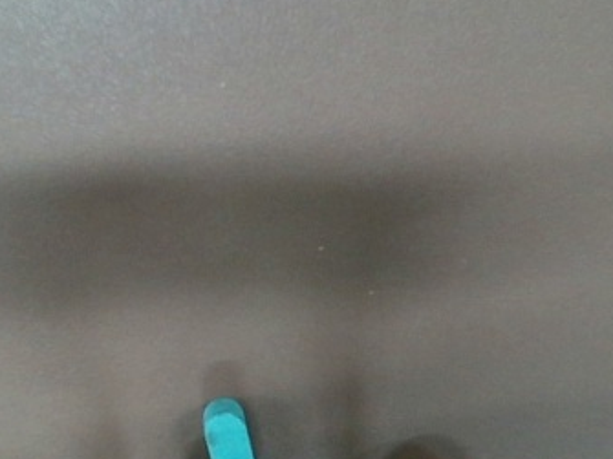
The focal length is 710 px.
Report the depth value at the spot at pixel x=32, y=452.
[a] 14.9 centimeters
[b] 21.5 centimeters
a
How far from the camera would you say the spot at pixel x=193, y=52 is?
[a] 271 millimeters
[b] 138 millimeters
b
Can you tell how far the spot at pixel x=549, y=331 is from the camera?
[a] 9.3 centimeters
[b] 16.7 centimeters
b
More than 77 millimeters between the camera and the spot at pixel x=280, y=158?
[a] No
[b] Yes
b
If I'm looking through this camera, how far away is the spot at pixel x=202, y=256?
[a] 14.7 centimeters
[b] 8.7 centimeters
a
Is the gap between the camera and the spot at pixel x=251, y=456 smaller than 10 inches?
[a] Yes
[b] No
a
